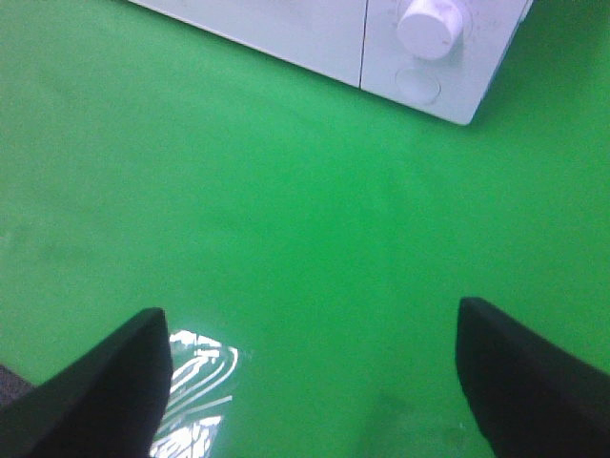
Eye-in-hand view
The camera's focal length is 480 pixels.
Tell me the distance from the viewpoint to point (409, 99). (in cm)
roughly 34.7 cm

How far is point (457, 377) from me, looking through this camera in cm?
roughly 11.4 cm

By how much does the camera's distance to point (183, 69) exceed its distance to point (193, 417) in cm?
roughly 12.9 cm

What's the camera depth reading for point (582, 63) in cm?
roughly 42.7 cm

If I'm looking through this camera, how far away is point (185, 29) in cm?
roughly 45.8 cm

